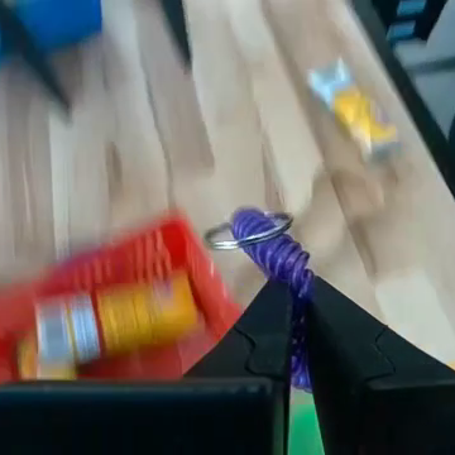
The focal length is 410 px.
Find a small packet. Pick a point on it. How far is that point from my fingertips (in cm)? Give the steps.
Where the fingertips would meet: pixel (294, 302), depth ~ 11.0 cm
Small packet: pixel (359, 113), depth ~ 34.2 cm
Forward = object depth - fingertip depth = 34.2 - 11.0 = 23.2 cm
Right of the fingertips ~ 7.6 cm
Down from the fingertips ~ -11.8 cm
Total distance = sqrt(forward**2 + right**2 + down**2) = sqrt(23.2**2 + 7.6**2 + (-11.8)**2) = 27.1 cm
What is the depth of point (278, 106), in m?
0.372
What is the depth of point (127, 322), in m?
0.250
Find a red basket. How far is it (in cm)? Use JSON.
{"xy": [137, 259], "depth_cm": 26.5}
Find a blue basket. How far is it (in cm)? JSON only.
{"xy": [61, 20], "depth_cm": 37.4}
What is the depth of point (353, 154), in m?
0.350
